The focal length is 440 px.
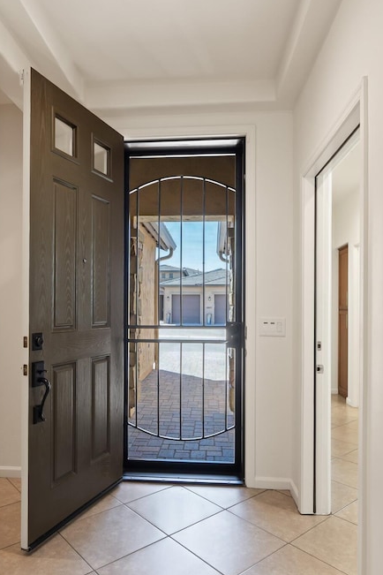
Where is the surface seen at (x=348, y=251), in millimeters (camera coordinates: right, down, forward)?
(2010, -472, 5790)

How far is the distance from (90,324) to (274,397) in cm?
130

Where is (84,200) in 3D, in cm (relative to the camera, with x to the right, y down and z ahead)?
(-63, -51, 256)

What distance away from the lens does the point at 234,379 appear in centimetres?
325

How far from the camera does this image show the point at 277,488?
2982 millimetres

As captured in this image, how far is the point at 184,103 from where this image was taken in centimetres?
284

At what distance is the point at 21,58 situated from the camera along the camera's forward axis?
2.21 metres

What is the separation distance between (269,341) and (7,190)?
2078 millimetres

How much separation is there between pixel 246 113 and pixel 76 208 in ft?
4.41

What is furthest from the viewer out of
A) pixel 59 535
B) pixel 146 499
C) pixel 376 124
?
pixel 146 499

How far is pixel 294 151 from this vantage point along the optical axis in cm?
292

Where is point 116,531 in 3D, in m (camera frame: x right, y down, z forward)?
(-0.40, 1.29, 2.39)

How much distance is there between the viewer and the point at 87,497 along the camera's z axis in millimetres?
2613

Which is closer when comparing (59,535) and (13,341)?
(59,535)

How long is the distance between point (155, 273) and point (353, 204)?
3.44 meters

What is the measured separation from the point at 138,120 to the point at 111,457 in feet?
7.42

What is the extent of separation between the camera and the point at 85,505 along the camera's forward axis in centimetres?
259

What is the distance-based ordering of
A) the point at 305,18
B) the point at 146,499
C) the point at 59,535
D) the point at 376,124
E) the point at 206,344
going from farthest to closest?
the point at 206,344 → the point at 146,499 → the point at 59,535 → the point at 305,18 → the point at 376,124

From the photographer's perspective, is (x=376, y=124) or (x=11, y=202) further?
(x=11, y=202)

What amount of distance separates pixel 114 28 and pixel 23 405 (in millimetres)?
1956

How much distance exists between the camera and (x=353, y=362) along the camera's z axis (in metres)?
5.77

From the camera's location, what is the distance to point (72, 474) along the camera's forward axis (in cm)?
247
